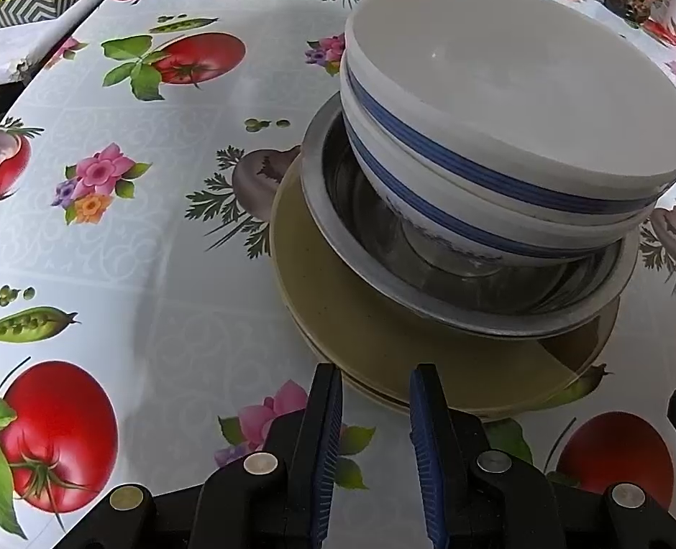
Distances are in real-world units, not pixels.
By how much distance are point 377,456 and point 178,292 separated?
0.109 meters

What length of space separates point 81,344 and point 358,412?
125 mm

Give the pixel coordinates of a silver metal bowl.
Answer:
(447, 287)

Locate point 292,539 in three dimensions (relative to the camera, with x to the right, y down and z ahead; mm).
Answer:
(-9, 46, 67)

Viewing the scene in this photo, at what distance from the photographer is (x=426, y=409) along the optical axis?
97 mm

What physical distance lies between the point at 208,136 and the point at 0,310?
0.150 meters

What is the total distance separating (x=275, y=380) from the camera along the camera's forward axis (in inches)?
6.76

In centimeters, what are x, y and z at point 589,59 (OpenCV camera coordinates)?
(8.7, -7.6, 12.3)

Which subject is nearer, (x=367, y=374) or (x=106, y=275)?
(x=367, y=374)

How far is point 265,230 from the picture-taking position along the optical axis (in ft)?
0.673

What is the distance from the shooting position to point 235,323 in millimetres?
183

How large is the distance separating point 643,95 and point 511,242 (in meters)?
0.074

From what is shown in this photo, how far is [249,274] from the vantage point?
19.4 centimetres

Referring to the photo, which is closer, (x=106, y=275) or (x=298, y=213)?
(x=298, y=213)

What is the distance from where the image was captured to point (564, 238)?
0.099 metres

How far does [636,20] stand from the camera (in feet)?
1.274

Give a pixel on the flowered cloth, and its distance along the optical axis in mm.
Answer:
[88,230], 202 mm

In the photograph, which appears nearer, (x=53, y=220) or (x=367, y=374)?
(x=367, y=374)

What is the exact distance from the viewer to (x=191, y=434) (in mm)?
159
